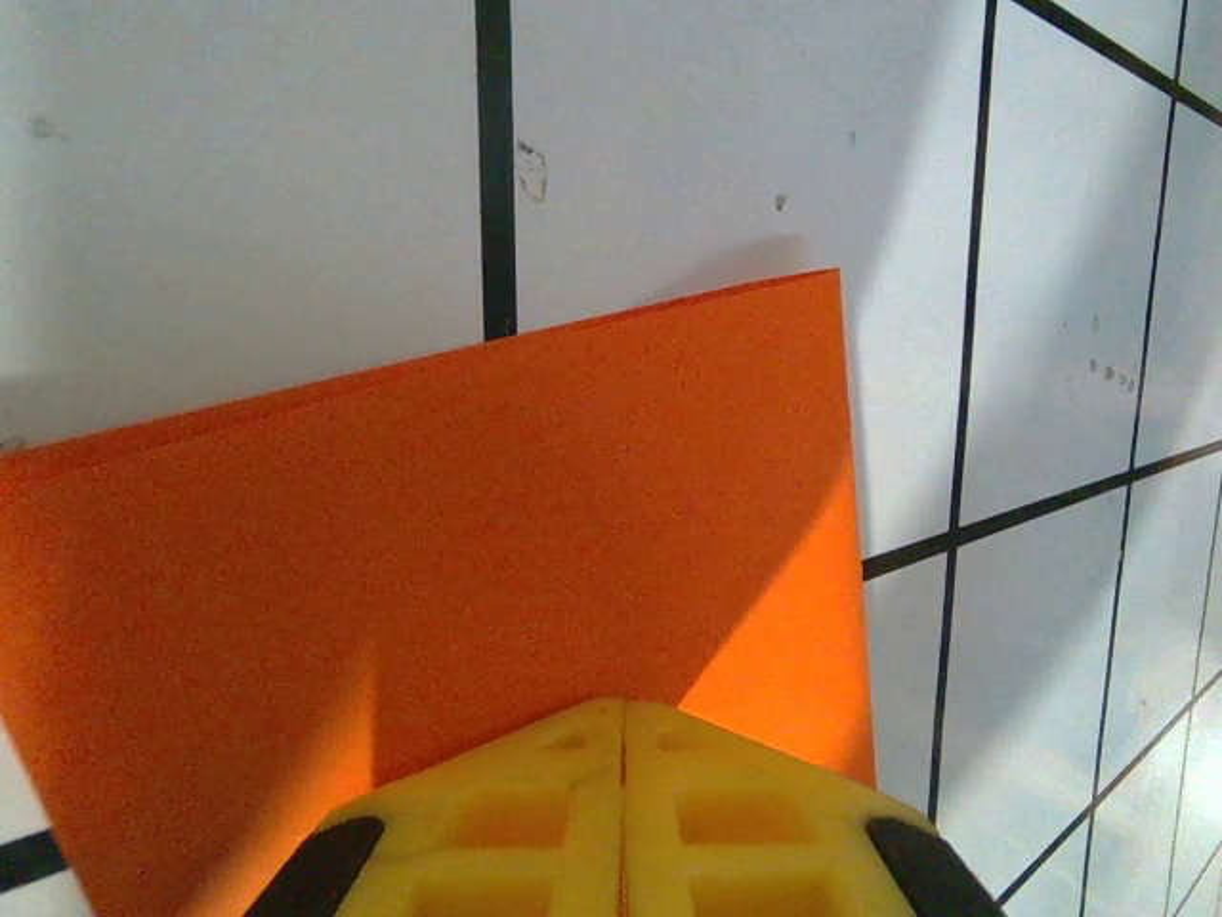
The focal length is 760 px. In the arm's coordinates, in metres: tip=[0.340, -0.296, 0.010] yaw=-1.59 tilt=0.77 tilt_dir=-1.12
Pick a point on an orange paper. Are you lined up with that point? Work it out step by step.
Orange paper: pixel (281, 600)
Going straight down, the gripper lands at: (612, 734)
Offset right in the image ≈ -0.040 m
Offset up in the image ≈ 0.026 m
Image right, in the arm's axes = (cos(yaw), sin(yaw)) = (cos(-1.59), sin(-1.59)) = (-0.019, -1.000)
Image up, in the arm's axes = (-sin(yaw), cos(yaw)) = (1.000, -0.019)
Move = offset right * image right + offset up * image up = -0.040 * (-0.019, -1.000) + 0.026 * (1.000, -0.019) = (0.027, 0.040) m
New position = tip + move = (0.340, -0.296) + (0.027, 0.040) = (0.367, -0.256) m
Length of the move = sqrt(0.027^2 + 0.040^2) = 0.048 m
Lined up (within 0.02 m)? 0.048 >= 0.02, so no
